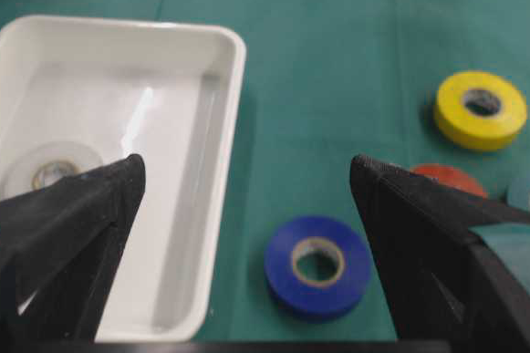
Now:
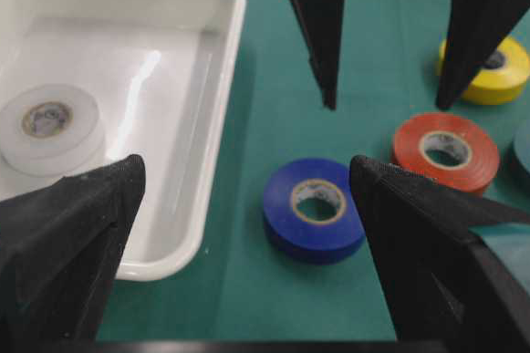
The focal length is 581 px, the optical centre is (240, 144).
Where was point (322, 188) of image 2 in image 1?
[322, 247]
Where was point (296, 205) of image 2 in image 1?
[296, 266]
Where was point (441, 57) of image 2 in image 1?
[438, 100]
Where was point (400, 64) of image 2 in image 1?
[398, 108]
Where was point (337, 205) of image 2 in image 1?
[336, 265]
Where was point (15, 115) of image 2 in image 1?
[24, 175]
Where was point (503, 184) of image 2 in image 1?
hidden
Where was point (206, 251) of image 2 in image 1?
[212, 311]
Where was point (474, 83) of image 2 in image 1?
[472, 131]
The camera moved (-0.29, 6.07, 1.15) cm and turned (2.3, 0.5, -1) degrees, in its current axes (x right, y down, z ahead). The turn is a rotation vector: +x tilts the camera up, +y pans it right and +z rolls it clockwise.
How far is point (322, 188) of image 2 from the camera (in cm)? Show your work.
Match in image 1: (322, 247)
Lens distortion: small
Corrected for the turn = (322, 247) rotated by (-2.3, -0.5, 1) degrees = (315, 272)
Disparity in y = 272 − 188 = 84 px
Pixels from centre = 272 − 144 = 128 px
Depth = (focal length × move down − pixels from centre × move ahead) / disparity = (581 × 6.07 − 128 × 1.15) / 84 = (3526.67 − 147.2) / 84 = 3379.47 / 84 = 40.2 cm
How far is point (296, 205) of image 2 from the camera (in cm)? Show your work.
Match in image 1: (296, 266)
Lens distortion: small
Corrected for the turn = (296, 266) rotated by (-2.3, -0.5, 1) degrees = (289, 291)
Disparity in y = 291 − 205 = 86 px
Pixels from centre = 291 − 144 = 147 px
Depth = (focal length × move down − pixels from centre × move ahead) / disparity = (581 × 6.07 − 147 × 1.15) / 86 = (3526.67 − 169.05) / 86 = 3357.62 / 86 = 39.0 cm
